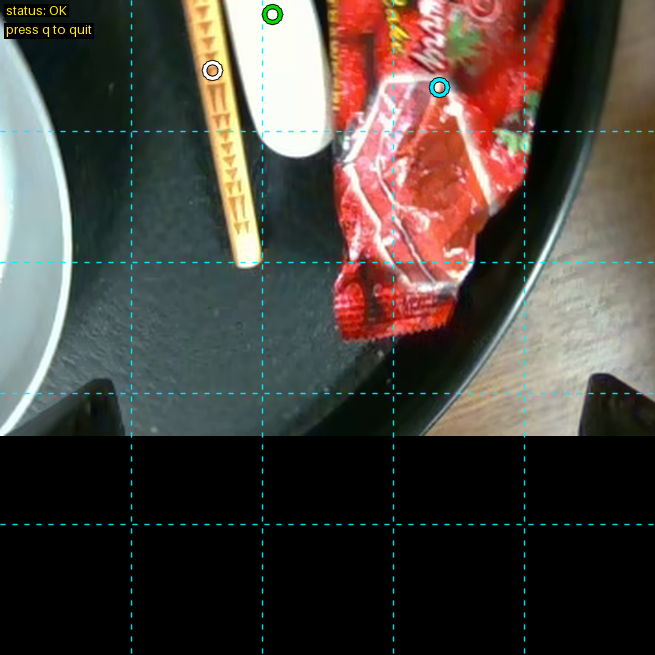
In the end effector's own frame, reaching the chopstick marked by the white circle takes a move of 0.034 metres left, 0.037 metres up and 0.072 metres forward.
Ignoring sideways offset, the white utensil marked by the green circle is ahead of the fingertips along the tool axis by 0.077 metres.
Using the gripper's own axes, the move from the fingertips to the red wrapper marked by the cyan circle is 0.022 metres right, 0.030 metres up and 0.079 metres forward.
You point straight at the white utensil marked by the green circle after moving 0.019 metres left and 0.049 metres up.
